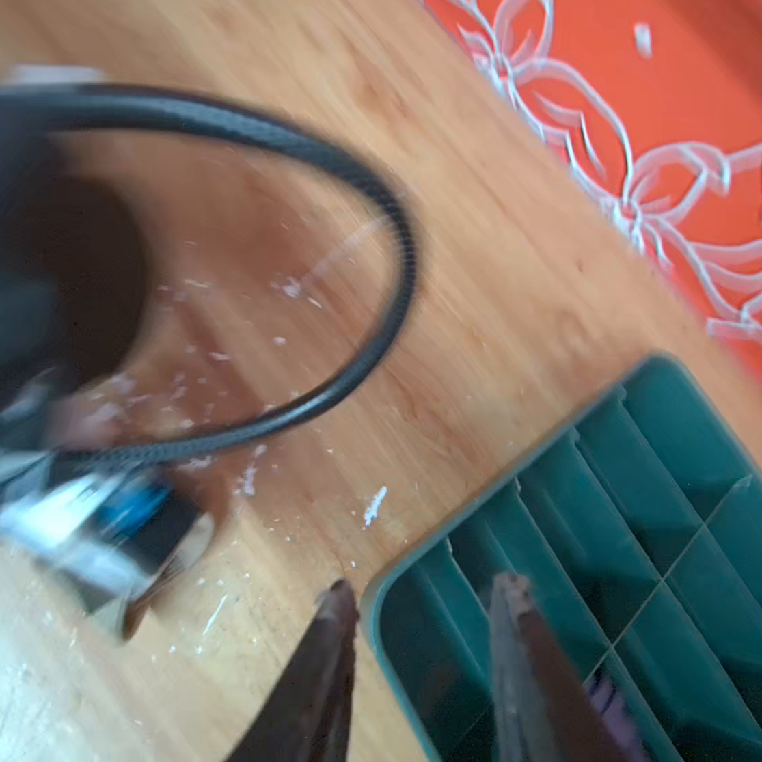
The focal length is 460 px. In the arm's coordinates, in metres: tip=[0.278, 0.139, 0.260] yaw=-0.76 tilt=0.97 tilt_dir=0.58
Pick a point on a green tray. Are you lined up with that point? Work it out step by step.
Green tray: at (702, 432)
Spot straight below the gripper: (302, 590)
Offset right in the picture ≈ 0.300 m
Offset up in the picture ≈ 0.106 m
Picture right, in the arm's axes = (cos(yaw), sin(yaw)) = (cos(-0.76), sin(-0.76)) = (0.725, -0.689)
Picture up, in the arm's axes = (-sin(yaw), cos(yaw)) = (0.689, 0.725)
Move = offset right × picture right + offset up × picture up = 0.300 × (0.725, -0.689) + 0.106 × (0.689, 0.725) = (0.291, -0.130) m
Target = tip + move = (0.278, 0.139) + (0.291, -0.130) = (0.569, 0.009) m
Distance to move = √(0.291² + (-0.130)²) = 0.319 m
Lined up (within 0.02 m)? 0.319 ≥ 0.02, so no
